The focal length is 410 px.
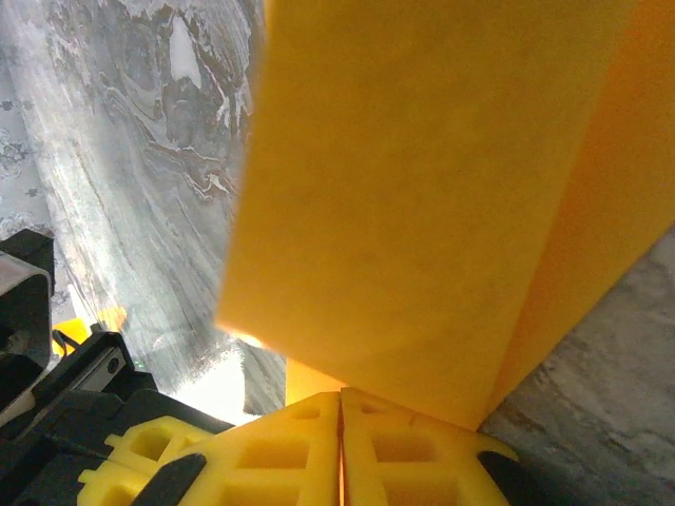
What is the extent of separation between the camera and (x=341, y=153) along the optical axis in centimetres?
7.3

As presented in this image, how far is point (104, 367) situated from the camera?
6.26 inches

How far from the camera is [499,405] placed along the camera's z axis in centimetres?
6.5

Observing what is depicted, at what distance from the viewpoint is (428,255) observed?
0.07 meters

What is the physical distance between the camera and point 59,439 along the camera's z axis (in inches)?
4.76

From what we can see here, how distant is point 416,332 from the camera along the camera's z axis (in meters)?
0.07

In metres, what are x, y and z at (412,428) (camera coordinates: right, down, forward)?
(0.013, 0.031, 0.072)

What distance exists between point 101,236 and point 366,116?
29.8cm

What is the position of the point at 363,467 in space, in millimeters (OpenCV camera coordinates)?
(4, 31, 60)

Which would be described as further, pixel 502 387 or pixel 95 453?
pixel 95 453

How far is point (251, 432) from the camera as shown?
71mm

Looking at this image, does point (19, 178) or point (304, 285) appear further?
point (19, 178)

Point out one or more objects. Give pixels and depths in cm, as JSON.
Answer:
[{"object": "paper", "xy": [422, 190], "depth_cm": 6.4}]

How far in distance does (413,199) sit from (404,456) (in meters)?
0.04

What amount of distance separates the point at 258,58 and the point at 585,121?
0.07m

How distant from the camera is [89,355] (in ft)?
0.52

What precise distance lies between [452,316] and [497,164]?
0.03 metres

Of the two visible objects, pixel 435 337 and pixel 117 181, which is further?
pixel 117 181
